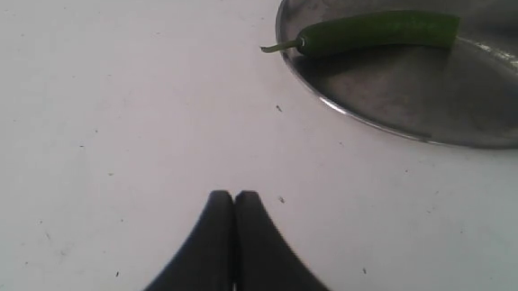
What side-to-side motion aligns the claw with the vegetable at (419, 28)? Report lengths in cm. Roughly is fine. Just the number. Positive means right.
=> 14
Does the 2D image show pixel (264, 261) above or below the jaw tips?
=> below
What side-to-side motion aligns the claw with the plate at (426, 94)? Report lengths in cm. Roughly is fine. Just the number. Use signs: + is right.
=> 14
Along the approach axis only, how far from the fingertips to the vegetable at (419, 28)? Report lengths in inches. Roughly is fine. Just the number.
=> 9
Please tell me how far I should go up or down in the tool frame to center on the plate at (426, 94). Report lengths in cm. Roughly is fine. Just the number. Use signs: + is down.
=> 3
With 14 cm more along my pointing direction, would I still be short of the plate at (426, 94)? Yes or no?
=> yes
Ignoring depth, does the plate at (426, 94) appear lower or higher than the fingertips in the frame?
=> higher
